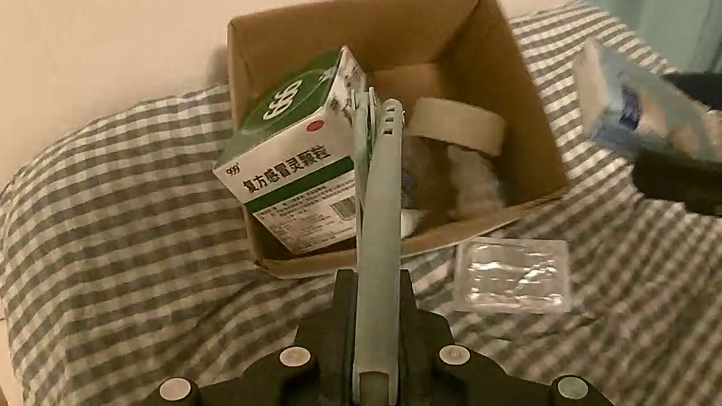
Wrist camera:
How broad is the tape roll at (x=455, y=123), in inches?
It's about 1.2 in across.

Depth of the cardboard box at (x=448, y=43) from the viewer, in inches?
The cardboard box at (x=448, y=43) sits about 14.0 in away.

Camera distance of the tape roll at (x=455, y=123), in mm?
Its depth is about 278 mm.

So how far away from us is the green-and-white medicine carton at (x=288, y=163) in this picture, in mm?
Maybe 189 mm.

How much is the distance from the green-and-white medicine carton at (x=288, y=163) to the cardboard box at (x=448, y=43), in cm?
approx 24.0 cm

